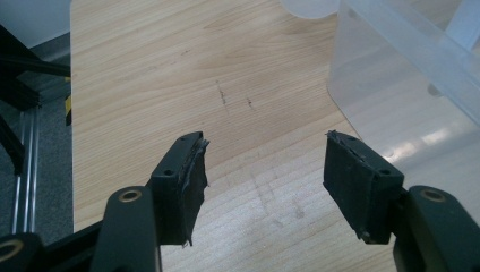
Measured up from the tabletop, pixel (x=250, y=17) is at 0 centimetres.
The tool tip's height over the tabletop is 8 centimetres.
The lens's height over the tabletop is 18 centimetres.
